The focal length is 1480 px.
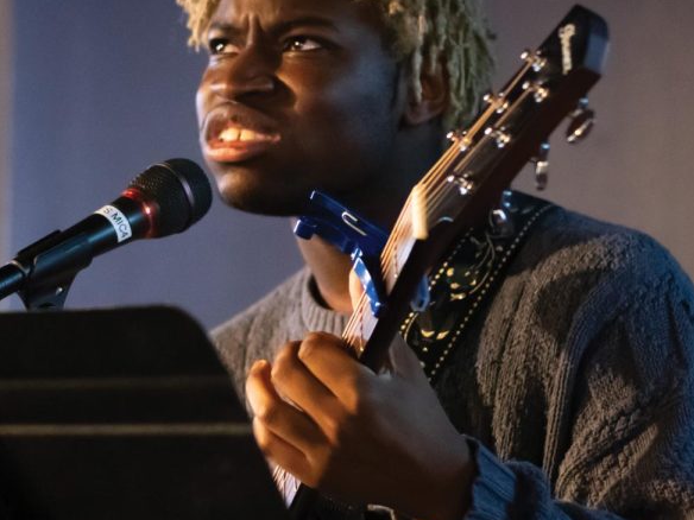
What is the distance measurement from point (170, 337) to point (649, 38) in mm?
1822

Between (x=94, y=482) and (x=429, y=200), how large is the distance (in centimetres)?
44

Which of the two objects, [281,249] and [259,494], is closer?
[259,494]

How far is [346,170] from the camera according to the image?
6.77 ft

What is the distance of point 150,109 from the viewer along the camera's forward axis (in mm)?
3185

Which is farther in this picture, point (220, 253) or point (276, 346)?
point (220, 253)

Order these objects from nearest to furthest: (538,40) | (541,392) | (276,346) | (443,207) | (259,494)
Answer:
(259,494)
(443,207)
(541,392)
(276,346)
(538,40)

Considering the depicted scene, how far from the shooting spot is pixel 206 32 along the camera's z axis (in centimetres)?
225

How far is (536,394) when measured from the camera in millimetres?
1869

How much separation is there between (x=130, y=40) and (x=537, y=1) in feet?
3.00

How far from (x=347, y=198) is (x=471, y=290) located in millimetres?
244

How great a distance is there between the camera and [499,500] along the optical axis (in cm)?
144

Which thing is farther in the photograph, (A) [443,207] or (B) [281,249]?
(B) [281,249]

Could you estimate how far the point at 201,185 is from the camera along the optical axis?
1.86 metres

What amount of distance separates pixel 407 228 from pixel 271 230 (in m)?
1.59

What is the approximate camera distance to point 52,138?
129 inches

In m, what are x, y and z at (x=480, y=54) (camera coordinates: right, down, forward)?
(0.20, -0.31, 2.25)

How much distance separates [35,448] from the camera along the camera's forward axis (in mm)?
1352

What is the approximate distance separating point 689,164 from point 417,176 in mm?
824

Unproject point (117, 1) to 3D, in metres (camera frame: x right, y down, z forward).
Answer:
(-0.51, -0.57, 3.24)

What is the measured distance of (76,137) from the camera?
3.25 meters

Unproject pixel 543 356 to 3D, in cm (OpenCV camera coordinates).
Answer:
(24, 12, 185)

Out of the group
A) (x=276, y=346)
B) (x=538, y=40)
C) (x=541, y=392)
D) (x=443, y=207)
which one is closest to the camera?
(x=443, y=207)
